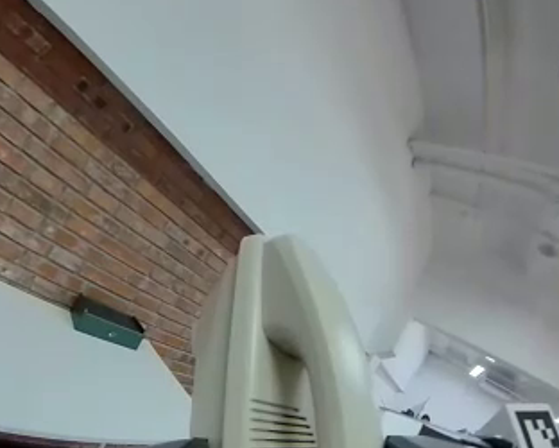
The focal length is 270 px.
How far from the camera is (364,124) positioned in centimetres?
151.6

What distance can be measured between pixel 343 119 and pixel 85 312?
1373 mm

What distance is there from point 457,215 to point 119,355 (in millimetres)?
3166

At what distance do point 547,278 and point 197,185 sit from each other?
3545 mm

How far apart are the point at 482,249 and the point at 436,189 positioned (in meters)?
1.02

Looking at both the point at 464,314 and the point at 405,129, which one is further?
the point at 464,314

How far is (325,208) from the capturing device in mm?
1468

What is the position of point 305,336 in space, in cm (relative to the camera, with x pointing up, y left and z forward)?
(-3.3, -0.8, 7.5)

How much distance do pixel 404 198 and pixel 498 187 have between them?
0.74 m

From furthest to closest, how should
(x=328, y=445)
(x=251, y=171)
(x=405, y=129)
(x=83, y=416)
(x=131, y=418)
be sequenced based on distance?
(x=405, y=129) → (x=251, y=171) → (x=131, y=418) → (x=83, y=416) → (x=328, y=445)

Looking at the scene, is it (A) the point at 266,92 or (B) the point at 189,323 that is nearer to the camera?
(A) the point at 266,92

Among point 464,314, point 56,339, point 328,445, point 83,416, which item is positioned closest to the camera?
point 328,445

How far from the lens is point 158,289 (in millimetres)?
1060

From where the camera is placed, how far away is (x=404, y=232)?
2.38m

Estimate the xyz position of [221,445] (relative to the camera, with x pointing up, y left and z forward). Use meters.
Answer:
(-0.068, 0.020, 0.066)

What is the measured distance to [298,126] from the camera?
3.908ft

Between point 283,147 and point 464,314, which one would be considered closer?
point 283,147

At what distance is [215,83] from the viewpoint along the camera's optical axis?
0.90 meters

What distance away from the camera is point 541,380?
187.0 centimetres

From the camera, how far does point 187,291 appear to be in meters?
1.16

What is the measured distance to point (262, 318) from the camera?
0.09 metres

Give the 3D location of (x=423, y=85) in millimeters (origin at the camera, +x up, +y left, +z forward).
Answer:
(1072, -1012, 1859)

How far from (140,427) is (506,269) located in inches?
150.78
